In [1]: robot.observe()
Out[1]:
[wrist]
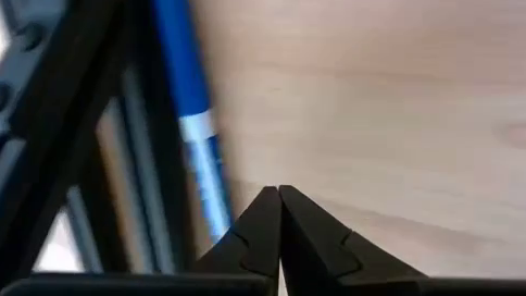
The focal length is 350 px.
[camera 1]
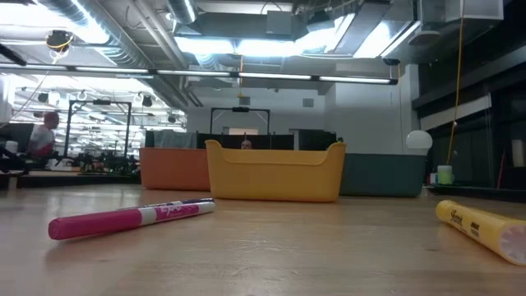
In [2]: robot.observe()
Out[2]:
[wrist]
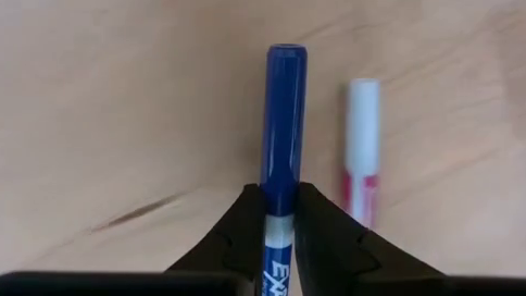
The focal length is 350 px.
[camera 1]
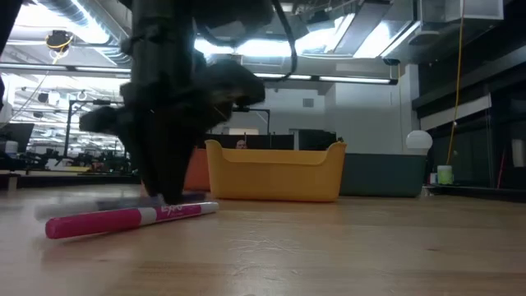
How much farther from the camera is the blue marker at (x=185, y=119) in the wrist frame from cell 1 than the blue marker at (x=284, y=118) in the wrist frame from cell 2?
0.036 m
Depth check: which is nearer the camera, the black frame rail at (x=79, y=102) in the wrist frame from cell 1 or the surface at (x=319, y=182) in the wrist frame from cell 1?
the black frame rail at (x=79, y=102) in the wrist frame from cell 1
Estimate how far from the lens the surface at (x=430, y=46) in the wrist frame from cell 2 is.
0.110 m
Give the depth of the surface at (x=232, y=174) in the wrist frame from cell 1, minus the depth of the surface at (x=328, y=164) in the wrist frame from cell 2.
0.023 m
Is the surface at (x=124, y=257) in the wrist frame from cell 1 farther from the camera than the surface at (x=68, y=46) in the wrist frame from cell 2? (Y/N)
Y
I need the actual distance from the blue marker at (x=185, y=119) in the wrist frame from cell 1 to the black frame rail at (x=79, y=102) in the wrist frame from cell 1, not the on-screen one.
0.038 m
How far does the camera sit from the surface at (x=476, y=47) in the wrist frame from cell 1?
0.090 m
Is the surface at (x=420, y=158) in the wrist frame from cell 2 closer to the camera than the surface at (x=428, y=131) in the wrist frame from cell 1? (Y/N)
N
